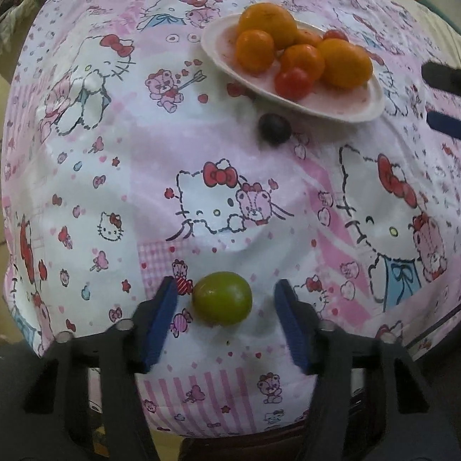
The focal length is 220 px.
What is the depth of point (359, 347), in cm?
6.0
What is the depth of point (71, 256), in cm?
11.0
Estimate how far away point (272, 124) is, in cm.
14.1
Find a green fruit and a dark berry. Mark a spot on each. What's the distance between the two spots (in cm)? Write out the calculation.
Green fruit: pixel (222, 300), depth ~ 10.4 cm
Dark berry: pixel (273, 127), depth ~ 14.1 cm
Difference in the image plane ~ 11.3 cm
Depth difference = 14.1 - 10.4 = 3.7 cm
Distance = sqrt(difference in the image plane**2 + depth difference**2) = sqrt(11.3**2 + 3.7**2) = 11.9 cm
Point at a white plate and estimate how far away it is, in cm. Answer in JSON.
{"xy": [358, 104], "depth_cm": 16.1}
